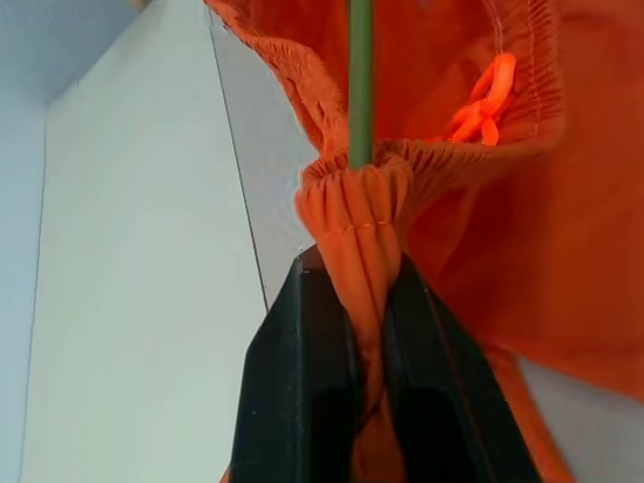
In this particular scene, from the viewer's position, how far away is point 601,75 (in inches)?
8.66

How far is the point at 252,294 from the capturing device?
0.36 m

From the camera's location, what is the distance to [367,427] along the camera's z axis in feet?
0.22

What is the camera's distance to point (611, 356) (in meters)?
0.20

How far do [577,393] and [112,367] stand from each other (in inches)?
15.54

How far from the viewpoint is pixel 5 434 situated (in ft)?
1.55

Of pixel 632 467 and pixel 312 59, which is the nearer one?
pixel 312 59

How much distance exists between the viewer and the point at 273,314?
6.9 cm

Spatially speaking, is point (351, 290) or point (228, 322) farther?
point (228, 322)

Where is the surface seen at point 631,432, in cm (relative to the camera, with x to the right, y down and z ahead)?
(13.3, 8.2, 20.5)

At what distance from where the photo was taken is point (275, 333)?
6.6cm

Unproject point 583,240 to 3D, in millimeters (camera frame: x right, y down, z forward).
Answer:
(117, 0, 211)

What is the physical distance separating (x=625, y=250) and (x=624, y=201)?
0.072 ft

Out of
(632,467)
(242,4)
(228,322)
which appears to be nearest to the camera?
(242,4)

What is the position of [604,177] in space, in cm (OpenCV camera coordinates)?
(12.6, -2.9, 21.0)

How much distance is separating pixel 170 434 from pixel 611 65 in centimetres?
38.1

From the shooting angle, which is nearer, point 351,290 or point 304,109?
point 351,290

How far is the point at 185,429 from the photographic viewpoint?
0.36 meters

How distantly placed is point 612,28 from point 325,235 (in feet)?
0.81

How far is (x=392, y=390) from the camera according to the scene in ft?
0.21

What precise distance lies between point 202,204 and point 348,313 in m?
0.39

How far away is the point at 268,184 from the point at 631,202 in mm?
260

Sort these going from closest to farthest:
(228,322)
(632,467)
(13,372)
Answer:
1. (632,467)
2. (228,322)
3. (13,372)
